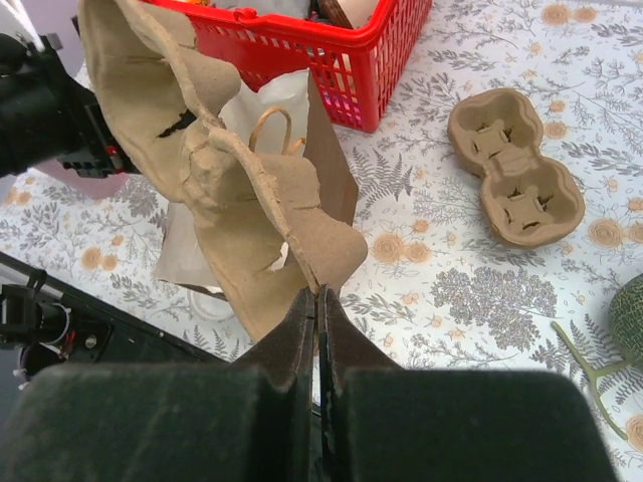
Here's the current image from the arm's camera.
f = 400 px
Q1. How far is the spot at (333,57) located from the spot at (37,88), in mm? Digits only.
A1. 303

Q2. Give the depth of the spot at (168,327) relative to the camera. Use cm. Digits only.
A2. 60.7

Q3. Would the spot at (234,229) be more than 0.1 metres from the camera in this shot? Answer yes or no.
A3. Yes

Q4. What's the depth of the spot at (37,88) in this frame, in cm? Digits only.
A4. 24.7

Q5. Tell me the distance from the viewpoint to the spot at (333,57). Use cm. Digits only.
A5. 45.0

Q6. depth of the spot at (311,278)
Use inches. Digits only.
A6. 5.4

